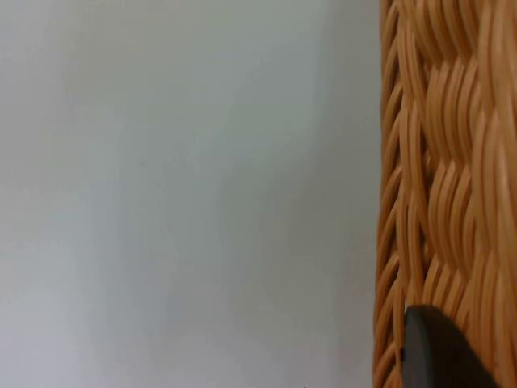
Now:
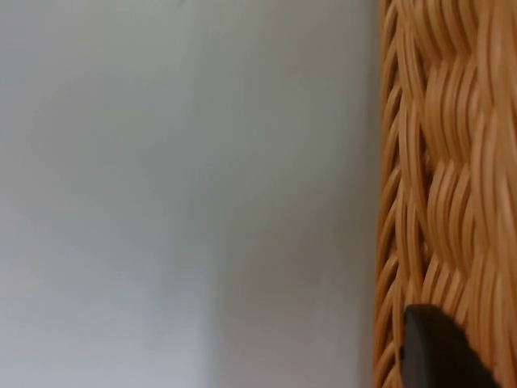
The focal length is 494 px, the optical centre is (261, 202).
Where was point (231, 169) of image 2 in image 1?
[279, 20]
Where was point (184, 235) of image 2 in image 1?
[250, 50]
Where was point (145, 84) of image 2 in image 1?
out of view
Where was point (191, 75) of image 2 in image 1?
out of view
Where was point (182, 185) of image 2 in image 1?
[251, 20]
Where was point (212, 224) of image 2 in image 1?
[266, 49]
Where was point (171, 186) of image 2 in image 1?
[246, 18]
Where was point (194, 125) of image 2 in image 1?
out of view
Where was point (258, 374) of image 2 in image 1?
[284, 150]
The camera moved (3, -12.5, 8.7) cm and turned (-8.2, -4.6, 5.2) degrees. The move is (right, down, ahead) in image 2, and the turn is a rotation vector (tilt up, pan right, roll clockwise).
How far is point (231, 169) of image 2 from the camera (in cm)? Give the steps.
Same point in image 1: (279, 20)
Lens distortion: small
Corrected for the turn = (279, 20) rotated by (8.2, 4.6, -5.2) degrees = (300, -69)
Shift in y = -69 − 169 = -238 px
Pixels from centre = -69 − 202 = -271 px
Depth = (focal length × move down − pixels from centre × move ahead) ÷ shift = (494 × (-12.5) − (-271) × 8.7) ÷ (-238) = (-6175 − (-2357.7)) ÷ (-238) = -3817.3 ÷ (-238) = 16.0 cm
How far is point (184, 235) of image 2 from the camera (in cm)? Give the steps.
Same point in image 1: (250, 50)
Lens distortion: small
Corrected for the turn = (250, 50) rotated by (8.2, 4.6, -5.2) degrees = (272, -32)
Shift in y = -32 − 235 = -267 px
Pixels from centre = -32 − 202 = -234 px
Depth = (focal length × move down − pixels from centre × move ahead) ÷ shift = (494 × (-12.5) − (-234) × 8.7) ÷ (-267) = (-6175 − (-2035.8)) ÷ (-267) = -4139.2 ÷ (-267) = 15.5 cm
